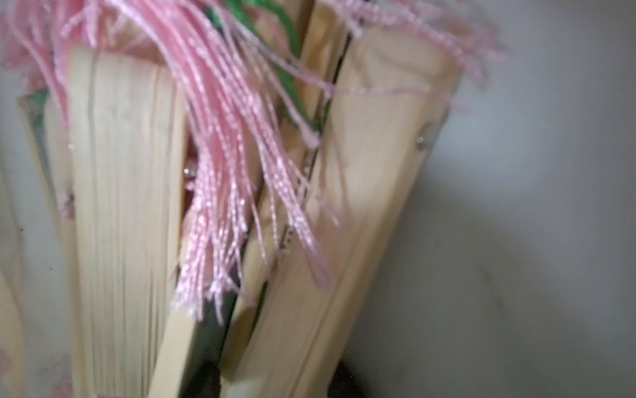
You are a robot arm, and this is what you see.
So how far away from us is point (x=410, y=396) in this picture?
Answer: About 3.3 inches
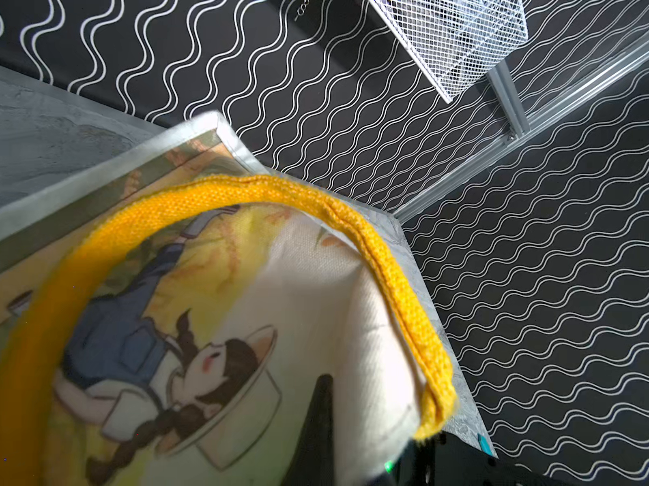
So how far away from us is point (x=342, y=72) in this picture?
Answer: About 16.9 inches
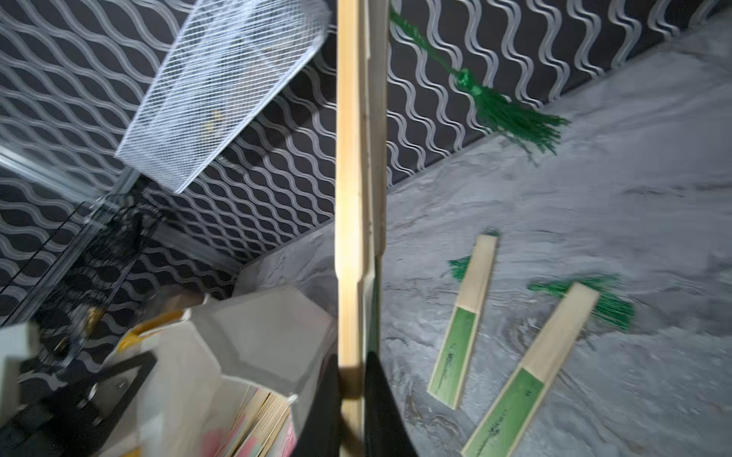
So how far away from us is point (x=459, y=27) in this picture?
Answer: About 16.3 inches
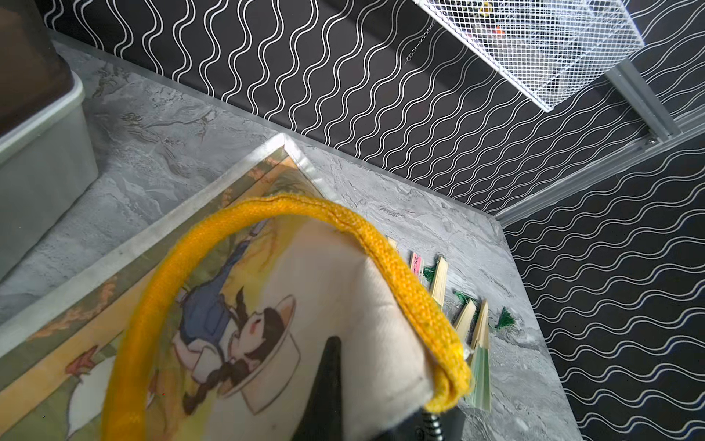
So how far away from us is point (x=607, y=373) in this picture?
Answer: About 21.4 inches
